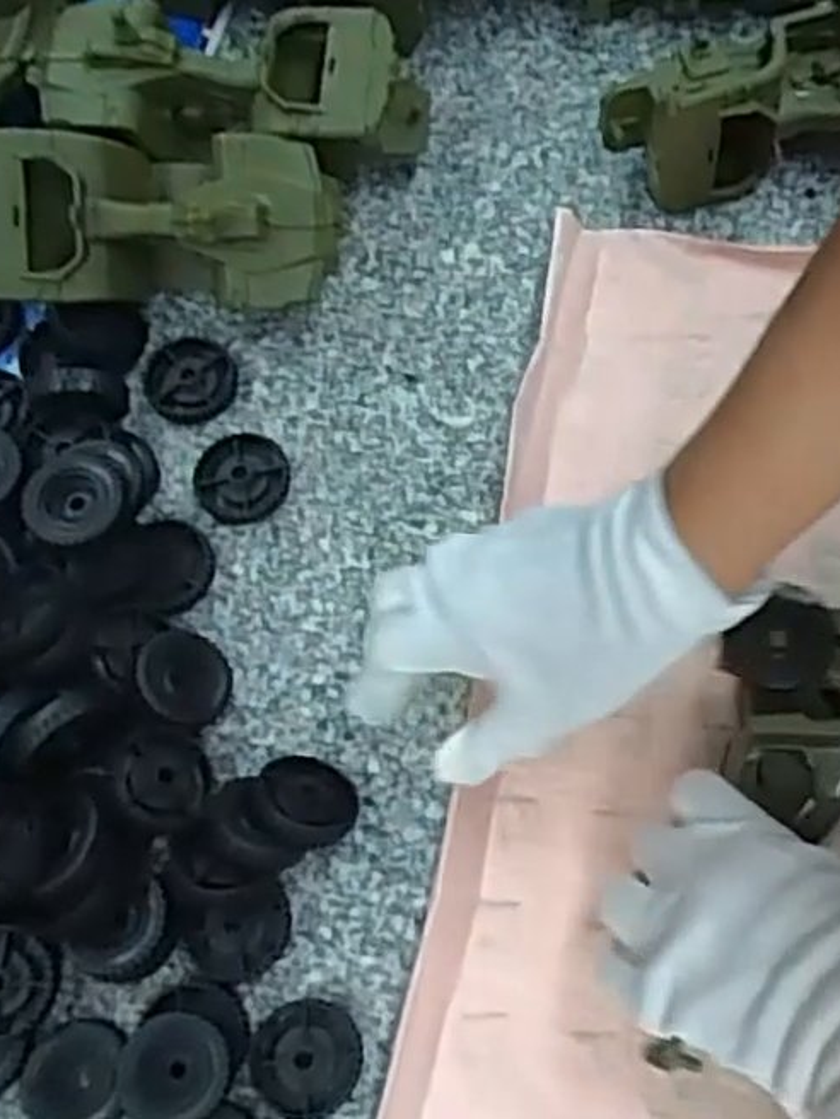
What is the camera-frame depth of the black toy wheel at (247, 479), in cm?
55.0
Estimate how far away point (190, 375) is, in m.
0.562
